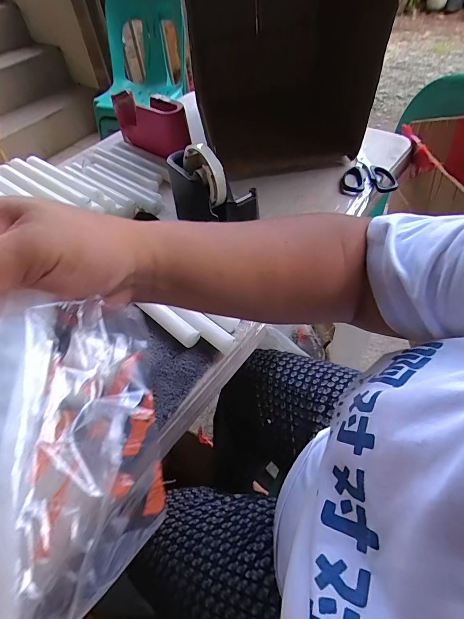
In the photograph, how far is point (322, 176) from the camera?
63.0cm

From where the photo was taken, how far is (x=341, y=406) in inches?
10.38

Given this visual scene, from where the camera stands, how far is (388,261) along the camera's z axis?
25.0cm

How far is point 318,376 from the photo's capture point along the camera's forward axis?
1.751 ft

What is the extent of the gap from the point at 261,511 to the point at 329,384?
193 millimetres

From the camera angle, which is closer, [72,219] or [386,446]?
[72,219]

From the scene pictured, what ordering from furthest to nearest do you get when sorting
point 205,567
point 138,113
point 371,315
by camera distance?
point 138,113
point 205,567
point 371,315

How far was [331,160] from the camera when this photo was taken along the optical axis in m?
0.647

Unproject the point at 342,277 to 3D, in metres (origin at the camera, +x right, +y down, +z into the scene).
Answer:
(0.084, -0.024, 0.264)

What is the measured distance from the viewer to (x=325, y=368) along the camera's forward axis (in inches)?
21.45

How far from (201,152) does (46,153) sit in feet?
7.524

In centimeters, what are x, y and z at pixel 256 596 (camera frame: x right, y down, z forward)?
(2.6, 30.2, 36.6)

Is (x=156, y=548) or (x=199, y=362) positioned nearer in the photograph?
(x=199, y=362)

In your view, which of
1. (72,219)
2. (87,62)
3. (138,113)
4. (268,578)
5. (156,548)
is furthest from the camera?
(87,62)

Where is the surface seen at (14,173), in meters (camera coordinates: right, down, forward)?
(-0.339, -0.212, 0.543)

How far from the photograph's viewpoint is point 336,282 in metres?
0.264

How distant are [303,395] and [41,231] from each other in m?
0.444

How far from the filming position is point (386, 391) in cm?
21.7

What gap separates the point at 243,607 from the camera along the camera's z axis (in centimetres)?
36.6

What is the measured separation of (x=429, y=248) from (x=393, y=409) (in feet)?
0.372

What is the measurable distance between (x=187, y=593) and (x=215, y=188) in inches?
19.46

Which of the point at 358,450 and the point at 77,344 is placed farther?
the point at 358,450

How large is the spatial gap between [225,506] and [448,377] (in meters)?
0.396
